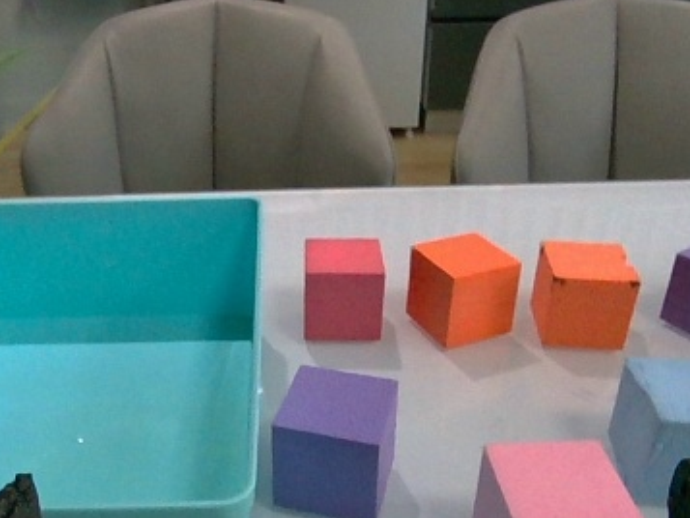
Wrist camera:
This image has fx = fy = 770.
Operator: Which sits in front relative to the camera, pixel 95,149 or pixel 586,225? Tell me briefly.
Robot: Of pixel 95,149 and pixel 586,225, the lower depth value goes to pixel 586,225.
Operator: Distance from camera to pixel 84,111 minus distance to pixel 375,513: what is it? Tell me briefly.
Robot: Measured from the camera, pixel 84,111 sits behind pixel 375,513 by 0.600 meters.
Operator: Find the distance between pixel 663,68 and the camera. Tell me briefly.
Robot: Relative to the camera, pixel 663,68 sits at a depth of 1.086 meters.
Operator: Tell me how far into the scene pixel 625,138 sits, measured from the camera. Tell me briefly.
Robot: Along the camera's viewing axis, pixel 625,138 is 1.110 meters out.
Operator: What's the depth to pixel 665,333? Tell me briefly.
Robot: Seen from the camera, pixel 665,333 lies at a depth of 0.619 meters.
